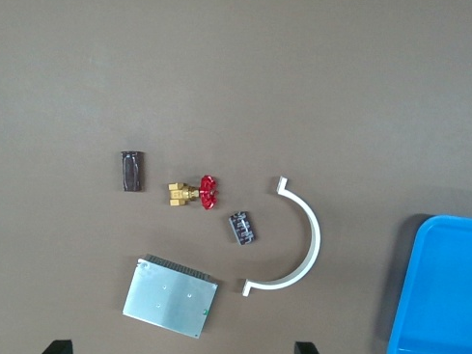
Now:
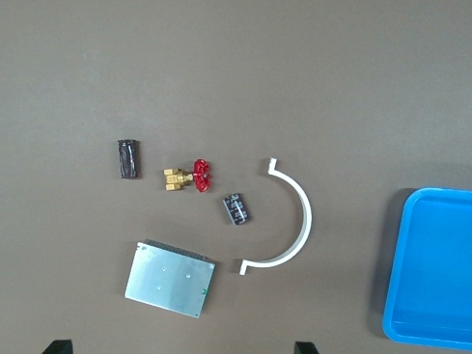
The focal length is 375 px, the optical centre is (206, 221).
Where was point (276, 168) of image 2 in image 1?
[286, 187]
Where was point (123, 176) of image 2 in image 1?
[125, 188]
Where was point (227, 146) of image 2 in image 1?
[236, 161]
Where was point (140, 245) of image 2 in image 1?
[140, 262]
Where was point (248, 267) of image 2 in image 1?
[252, 289]
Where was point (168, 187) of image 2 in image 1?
[172, 203]
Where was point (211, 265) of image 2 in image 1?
[214, 286]
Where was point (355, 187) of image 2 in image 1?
[367, 210]
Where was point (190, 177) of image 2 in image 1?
[196, 193]
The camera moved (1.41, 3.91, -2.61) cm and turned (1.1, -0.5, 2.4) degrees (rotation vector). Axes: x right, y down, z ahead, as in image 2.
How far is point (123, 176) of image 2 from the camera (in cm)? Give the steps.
In image 1: (125, 188)
Lens distortion: small
With the camera's turn undone = (125, 188) rotated by (-1.1, 0.5, -2.4) degrees = (127, 199)
Parallax in y = 199 - 176 = 23 px
Pixels from centre = 199 - 221 = -22 px
Depth = (focal length * move down - pixels from centre * move ahead) / parallax = (375 * 3.91 - (-22) * (-2.61)) / 23 = (1466.25 - 57.42) / 23 = 1408.83 / 23 = 61.3 cm
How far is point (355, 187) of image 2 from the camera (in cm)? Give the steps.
In image 1: (367, 210)
Lens distortion: small
With the camera's turn undone = (367, 210) rotated by (-1.1, 0.5, -2.4) degrees = (370, 210)
Parallax in y = 210 - 187 = 23 px
Pixels from centre = 210 - 221 = -11 px
Depth = (focal length * move down - pixels from centre * move ahead) / parallax = (375 * 3.91 - (-11) * (-2.61)) / 23 = (1466.25 - 28.71) / 23 = 1437.54 / 23 = 62.5 cm
